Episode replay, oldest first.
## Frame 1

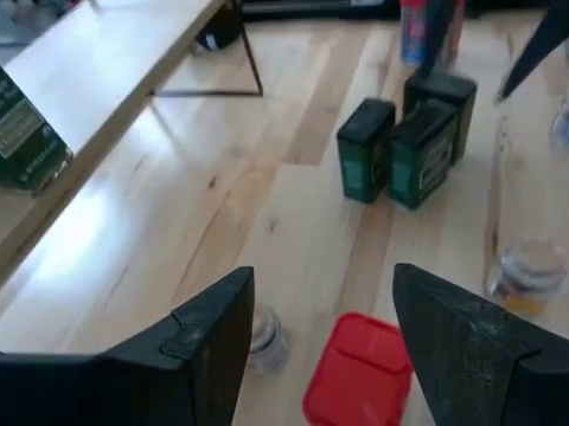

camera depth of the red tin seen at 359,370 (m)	0.20
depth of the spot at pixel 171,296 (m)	0.35
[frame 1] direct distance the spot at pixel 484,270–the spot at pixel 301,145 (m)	0.24
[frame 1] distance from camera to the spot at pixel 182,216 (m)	0.42
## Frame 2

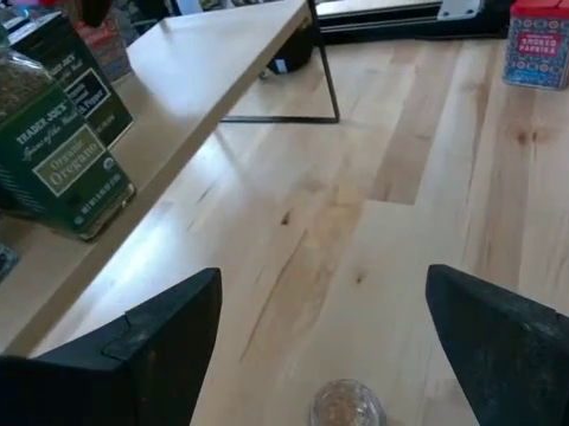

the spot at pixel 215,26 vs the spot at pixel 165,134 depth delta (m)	0.13
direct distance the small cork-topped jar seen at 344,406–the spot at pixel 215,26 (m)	0.36
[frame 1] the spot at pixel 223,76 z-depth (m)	0.58
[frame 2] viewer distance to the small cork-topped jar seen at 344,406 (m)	0.20
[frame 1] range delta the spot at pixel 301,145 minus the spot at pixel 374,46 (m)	-0.10
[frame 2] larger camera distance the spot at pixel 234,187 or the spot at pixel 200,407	spot at pixel 234,187
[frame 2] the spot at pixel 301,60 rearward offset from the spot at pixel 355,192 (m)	0.22
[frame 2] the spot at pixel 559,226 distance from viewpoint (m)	0.30
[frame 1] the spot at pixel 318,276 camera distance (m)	0.34
